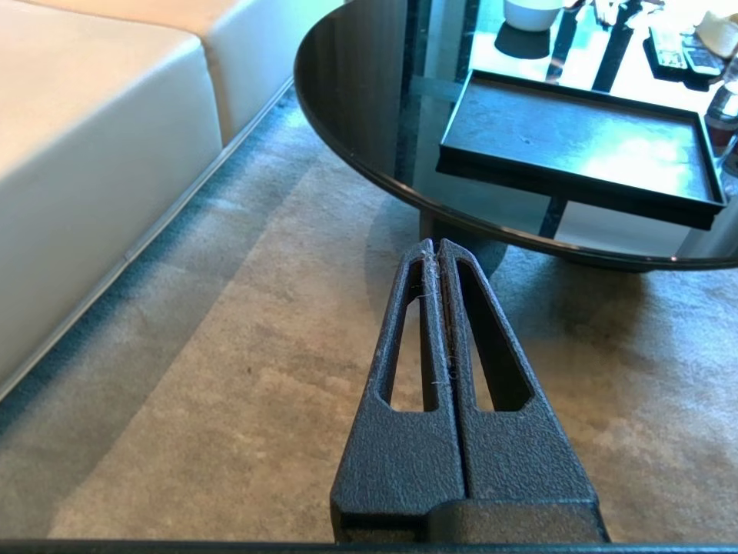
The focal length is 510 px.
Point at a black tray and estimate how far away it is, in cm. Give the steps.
Pixel: (586, 147)
Opposite edges: (451, 117), (715, 174)
Span in pixels = √((715 - 451)² + (174 - 117)²) = 270 px
Real span ≈ 36.2 cm
Distance = focal length · real span / span in pixels = 510 · 36.2 / 270 = 68.4 cm
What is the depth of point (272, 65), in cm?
125.4
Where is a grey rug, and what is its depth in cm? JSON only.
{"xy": [165, 435], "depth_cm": 84.3}
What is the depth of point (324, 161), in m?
1.38
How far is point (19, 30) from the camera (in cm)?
90.4
